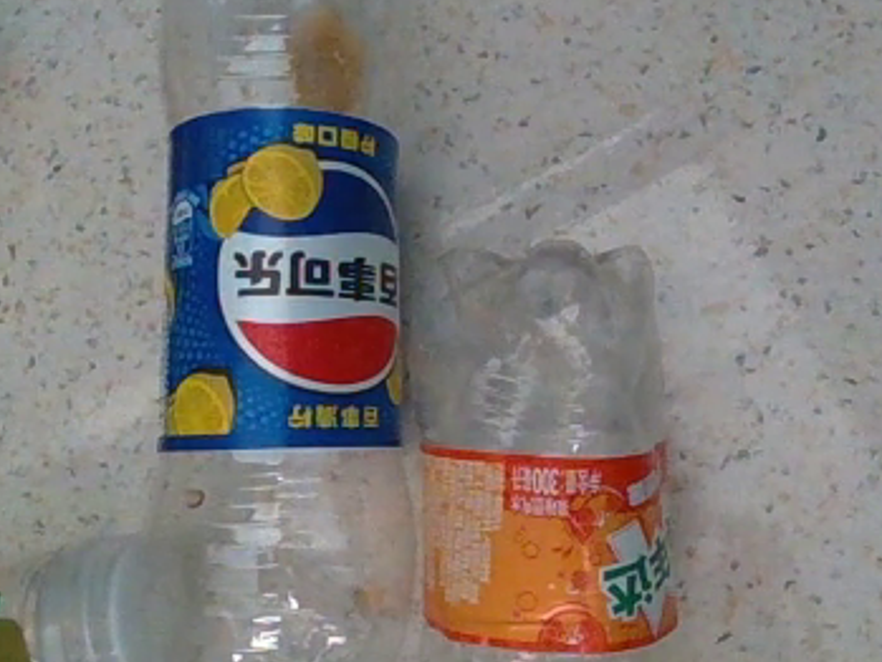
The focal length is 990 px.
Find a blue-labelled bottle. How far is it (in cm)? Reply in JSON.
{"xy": [284, 501], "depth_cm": 21.4}
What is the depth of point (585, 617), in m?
0.204
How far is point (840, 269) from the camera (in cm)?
25.9
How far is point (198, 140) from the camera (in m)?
0.227
